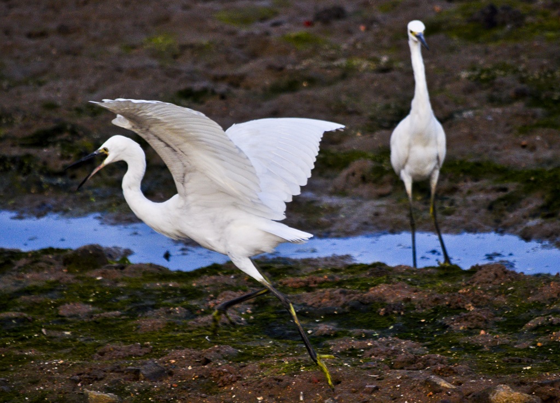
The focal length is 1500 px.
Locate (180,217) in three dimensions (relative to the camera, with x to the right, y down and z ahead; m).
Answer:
(-0.70, 0.11, 10.50)

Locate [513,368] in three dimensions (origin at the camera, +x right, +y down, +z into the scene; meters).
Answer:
(1.48, 1.06, 9.53)

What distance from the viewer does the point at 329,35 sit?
95.6ft

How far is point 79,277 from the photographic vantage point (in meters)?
14.1

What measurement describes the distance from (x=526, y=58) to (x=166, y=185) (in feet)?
27.2

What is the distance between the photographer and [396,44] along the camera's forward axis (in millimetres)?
27656

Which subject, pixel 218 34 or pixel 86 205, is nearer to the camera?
pixel 86 205

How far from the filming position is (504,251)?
52.0 ft

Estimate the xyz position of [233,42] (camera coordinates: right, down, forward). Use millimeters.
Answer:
(-876, -3005, 28453)

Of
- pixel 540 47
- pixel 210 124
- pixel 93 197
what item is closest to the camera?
pixel 210 124

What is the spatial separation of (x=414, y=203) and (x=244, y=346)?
8019mm

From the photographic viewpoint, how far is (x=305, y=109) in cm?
2309

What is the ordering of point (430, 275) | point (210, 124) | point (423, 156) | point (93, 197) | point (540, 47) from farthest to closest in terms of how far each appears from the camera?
point (540, 47)
point (93, 197)
point (423, 156)
point (430, 275)
point (210, 124)

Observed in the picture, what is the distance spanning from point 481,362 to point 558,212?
23.7 feet

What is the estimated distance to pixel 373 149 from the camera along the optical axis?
825 inches

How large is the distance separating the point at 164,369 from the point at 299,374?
97cm

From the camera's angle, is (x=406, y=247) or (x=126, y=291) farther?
(x=406, y=247)

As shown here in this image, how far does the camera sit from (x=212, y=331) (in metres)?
11.4

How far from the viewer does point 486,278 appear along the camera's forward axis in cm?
1269

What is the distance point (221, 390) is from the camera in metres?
9.52

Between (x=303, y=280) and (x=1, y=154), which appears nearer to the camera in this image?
(x=303, y=280)

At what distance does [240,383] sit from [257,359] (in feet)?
3.02

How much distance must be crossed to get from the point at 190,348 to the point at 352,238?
254 inches
